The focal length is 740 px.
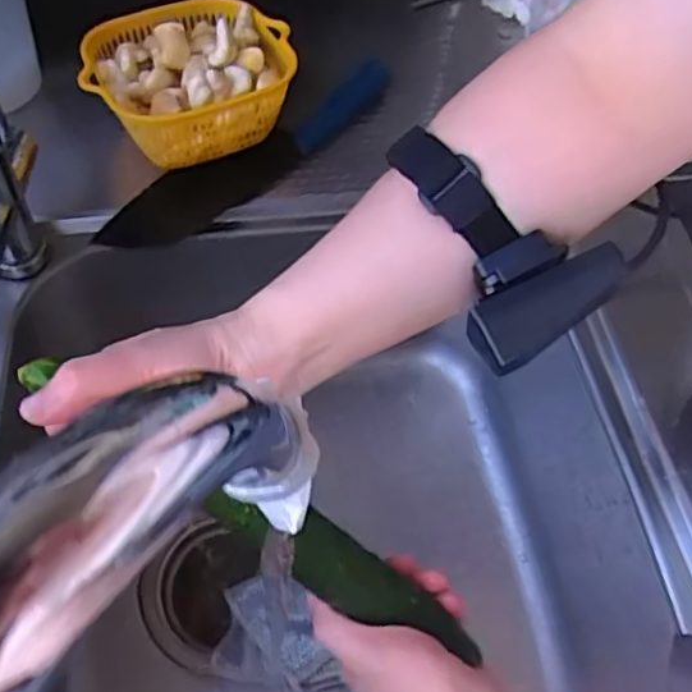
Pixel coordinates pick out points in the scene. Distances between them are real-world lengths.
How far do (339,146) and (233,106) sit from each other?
0.368 ft

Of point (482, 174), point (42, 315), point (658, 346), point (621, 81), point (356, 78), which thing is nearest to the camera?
point (621, 81)

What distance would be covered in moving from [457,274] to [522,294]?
0.036 m

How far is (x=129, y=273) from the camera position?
535mm

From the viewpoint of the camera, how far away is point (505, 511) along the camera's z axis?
624 millimetres

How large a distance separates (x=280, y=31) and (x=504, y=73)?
27.2cm

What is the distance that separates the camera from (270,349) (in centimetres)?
35.4

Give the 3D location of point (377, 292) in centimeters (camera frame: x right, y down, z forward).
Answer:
(1.4, -2.5, 35.3)

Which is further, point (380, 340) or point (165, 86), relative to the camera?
point (165, 86)

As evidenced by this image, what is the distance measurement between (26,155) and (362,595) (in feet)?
1.179

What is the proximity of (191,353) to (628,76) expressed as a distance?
218 millimetres

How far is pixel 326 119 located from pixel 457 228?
0.305 metres

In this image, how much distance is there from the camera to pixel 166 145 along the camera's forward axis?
0.529m

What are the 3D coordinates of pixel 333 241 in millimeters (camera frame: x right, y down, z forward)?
(-8, -51, 365)

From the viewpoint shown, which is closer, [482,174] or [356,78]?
[482,174]

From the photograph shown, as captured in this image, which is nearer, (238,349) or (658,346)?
(238,349)

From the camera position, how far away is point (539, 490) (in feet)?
1.950

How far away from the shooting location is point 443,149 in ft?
1.146

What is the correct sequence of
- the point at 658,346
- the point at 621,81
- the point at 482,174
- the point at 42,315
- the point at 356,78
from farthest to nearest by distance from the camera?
the point at 356,78 → the point at 658,346 → the point at 42,315 → the point at 482,174 → the point at 621,81

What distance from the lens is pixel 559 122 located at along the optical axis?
12.77 inches

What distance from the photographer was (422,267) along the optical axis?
35.1cm

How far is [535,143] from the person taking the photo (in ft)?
1.078

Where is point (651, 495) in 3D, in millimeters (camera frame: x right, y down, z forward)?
(181, 90, 456)
